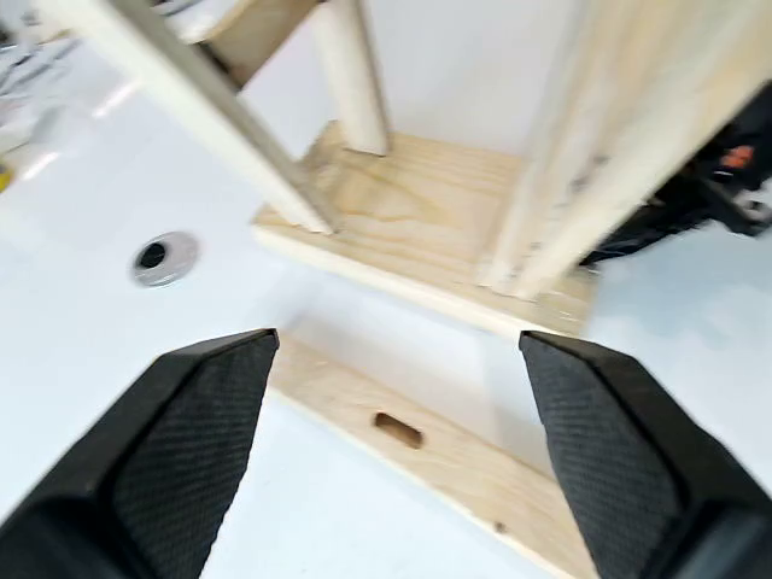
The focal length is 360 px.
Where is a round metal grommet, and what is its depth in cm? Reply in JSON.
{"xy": [167, 256], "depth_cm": 27.6}
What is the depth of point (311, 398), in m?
0.196
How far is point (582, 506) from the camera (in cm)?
7.1
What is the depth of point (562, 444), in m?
0.078
